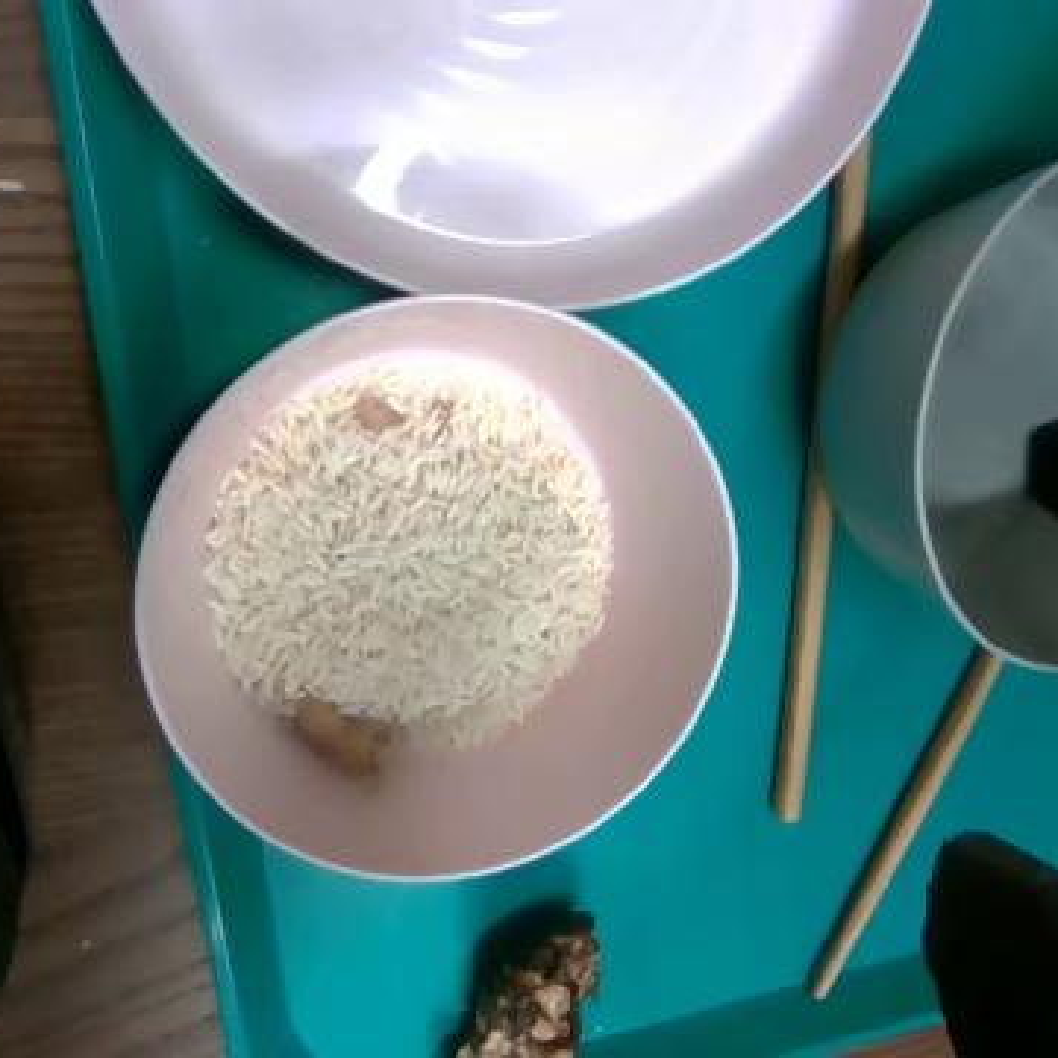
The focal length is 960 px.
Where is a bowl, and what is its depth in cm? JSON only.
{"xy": [468, 809], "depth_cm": 21.3}
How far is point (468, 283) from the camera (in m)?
0.20
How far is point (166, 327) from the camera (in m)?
0.20
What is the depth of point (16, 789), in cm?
22.0
